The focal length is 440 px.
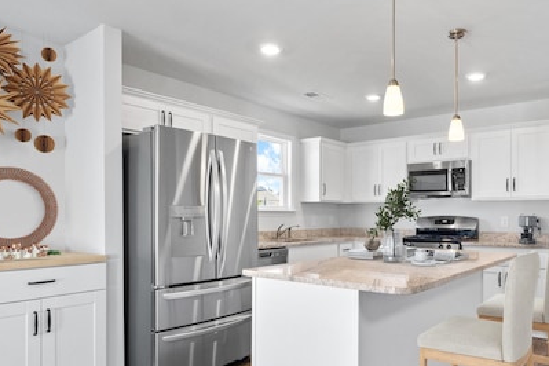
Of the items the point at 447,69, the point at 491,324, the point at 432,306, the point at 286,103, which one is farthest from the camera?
the point at 286,103

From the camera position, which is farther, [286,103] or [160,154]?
[286,103]

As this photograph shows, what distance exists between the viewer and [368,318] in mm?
1889

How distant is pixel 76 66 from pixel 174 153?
1.02 metres

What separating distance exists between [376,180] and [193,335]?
11.3 ft

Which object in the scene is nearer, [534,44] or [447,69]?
[534,44]

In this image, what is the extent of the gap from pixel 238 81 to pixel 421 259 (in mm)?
2714

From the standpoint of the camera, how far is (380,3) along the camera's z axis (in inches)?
108

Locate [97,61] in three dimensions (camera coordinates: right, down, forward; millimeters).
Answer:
(-1225, -838, 3309)

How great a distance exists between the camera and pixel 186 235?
3.29 m

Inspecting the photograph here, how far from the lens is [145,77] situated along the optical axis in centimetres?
416

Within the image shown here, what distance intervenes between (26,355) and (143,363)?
0.73 meters

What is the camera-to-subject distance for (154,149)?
320cm

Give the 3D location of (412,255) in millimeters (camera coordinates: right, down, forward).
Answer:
(897, 470, 2761)

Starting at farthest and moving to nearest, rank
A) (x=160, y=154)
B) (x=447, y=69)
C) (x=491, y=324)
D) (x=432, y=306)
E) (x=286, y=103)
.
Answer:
(x=286, y=103) → (x=447, y=69) → (x=160, y=154) → (x=432, y=306) → (x=491, y=324)

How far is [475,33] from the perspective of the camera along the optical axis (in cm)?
313

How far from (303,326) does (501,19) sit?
240 centimetres

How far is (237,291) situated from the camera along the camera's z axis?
360 centimetres

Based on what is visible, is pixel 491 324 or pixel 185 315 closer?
pixel 491 324

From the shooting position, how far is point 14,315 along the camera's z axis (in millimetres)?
2726

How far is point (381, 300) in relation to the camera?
6.50 ft

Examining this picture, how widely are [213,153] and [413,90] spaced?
89.3 inches

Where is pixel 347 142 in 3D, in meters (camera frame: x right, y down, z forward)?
(1.11, -0.60, 6.63)
